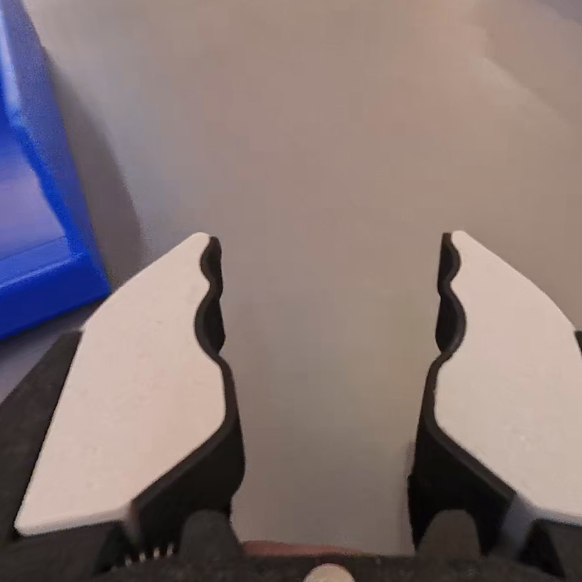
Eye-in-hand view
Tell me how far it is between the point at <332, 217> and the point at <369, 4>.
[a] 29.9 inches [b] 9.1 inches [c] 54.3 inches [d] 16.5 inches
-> [b] 9.1 inches
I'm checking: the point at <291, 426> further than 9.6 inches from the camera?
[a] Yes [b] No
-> [b] No
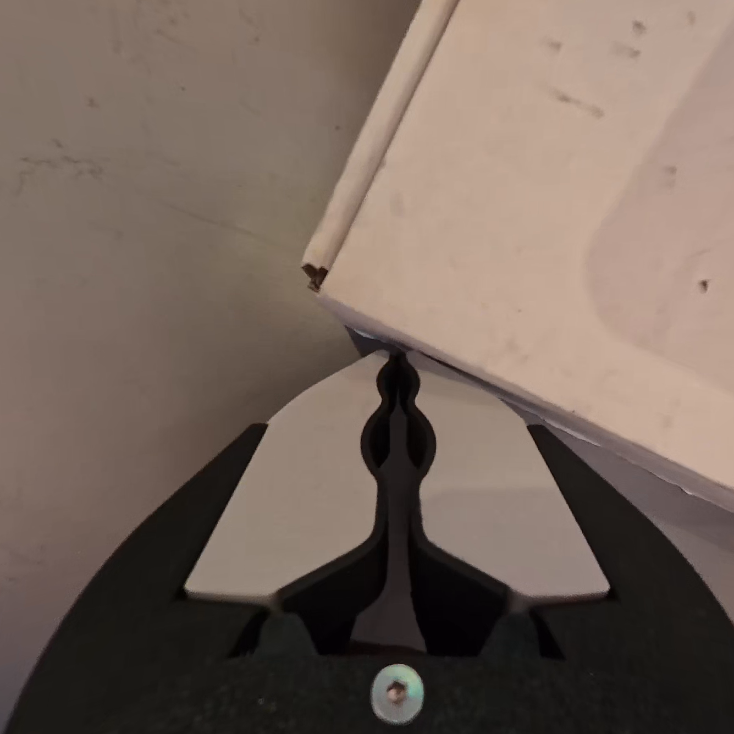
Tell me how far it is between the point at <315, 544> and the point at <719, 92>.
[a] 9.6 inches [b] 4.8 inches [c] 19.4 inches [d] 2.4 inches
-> [b] 4.8 inches
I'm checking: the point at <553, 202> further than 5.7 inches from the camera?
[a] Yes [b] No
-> [b] No
